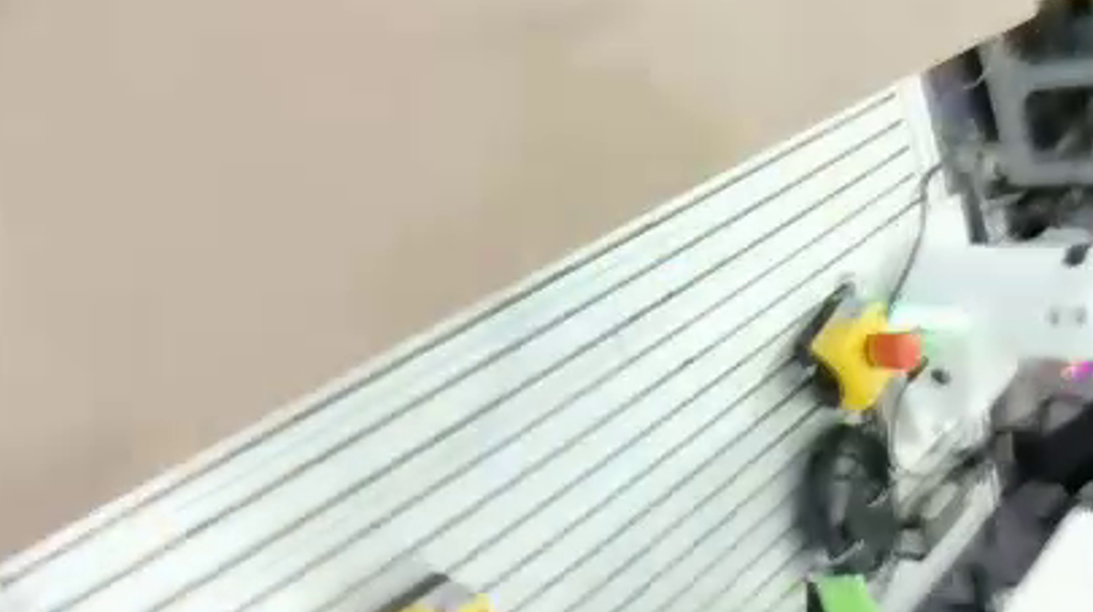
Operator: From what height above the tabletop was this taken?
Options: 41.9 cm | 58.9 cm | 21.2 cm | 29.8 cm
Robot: 41.9 cm
